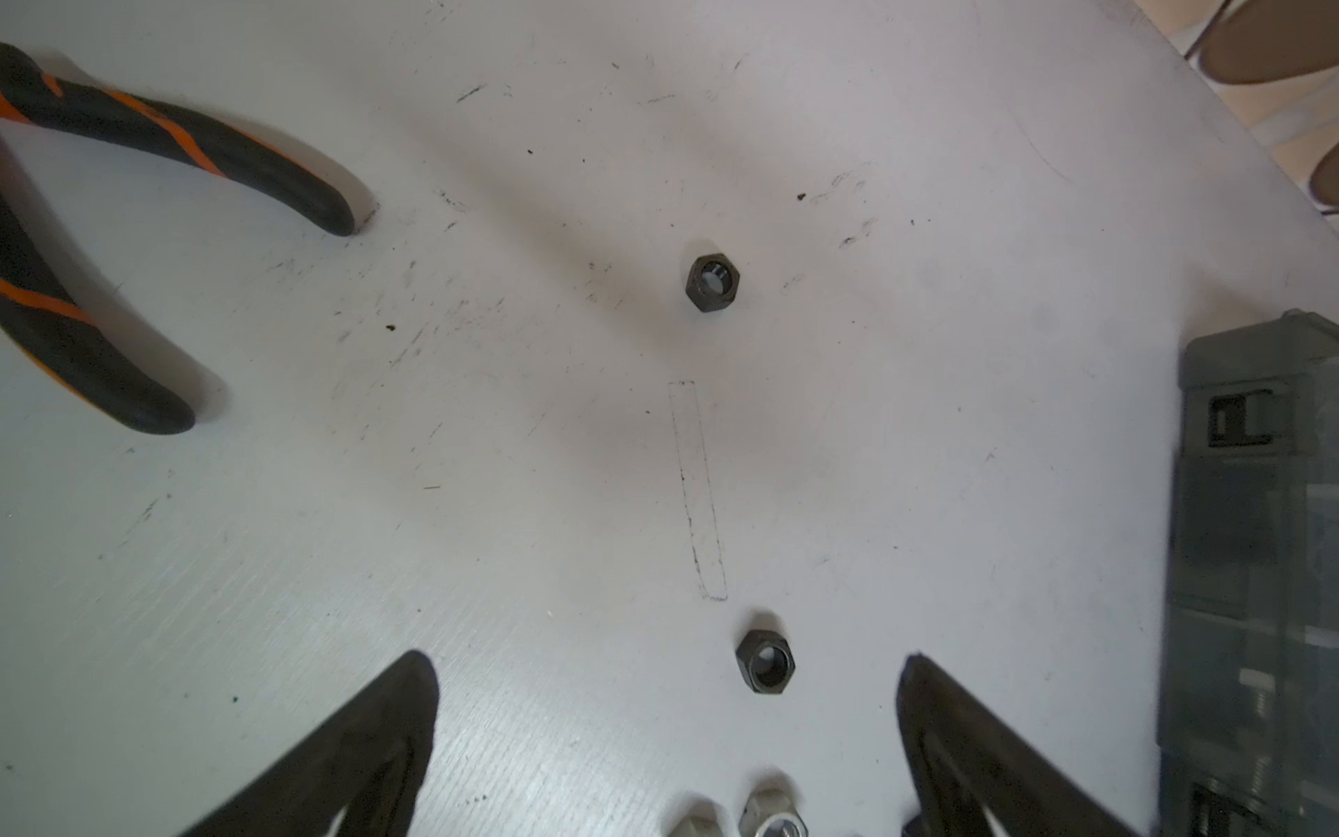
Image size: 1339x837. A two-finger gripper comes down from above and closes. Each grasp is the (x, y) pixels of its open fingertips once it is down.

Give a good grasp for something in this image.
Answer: [[730, 707], [790, 610]]

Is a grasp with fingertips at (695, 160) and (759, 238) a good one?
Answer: No

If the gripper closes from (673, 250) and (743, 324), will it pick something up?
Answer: Yes

